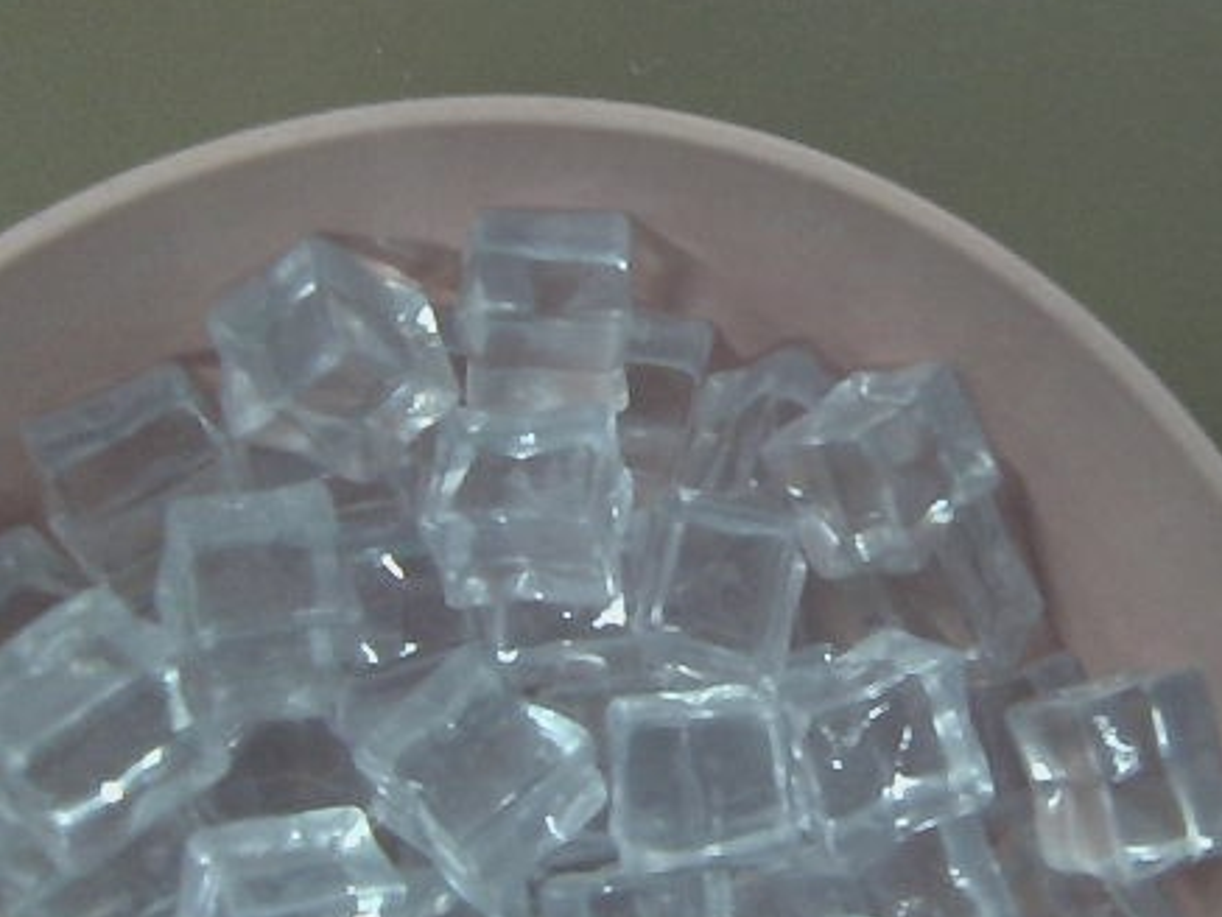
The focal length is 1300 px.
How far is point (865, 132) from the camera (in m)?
0.27
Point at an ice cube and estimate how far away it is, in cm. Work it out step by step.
Pixel: (79, 742)
Edges: (22, 633), (141, 829)
Size in pixels = sqrt((141 - 22)**2 + (829 - 633)**2) = 229 px
Real size ~ 2.9 cm
Depth = focal length * real size / size in pixels = 1300 * 2.9 / 229 = 16.5 cm
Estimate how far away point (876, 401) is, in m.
0.19
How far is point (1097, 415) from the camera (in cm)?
18.6
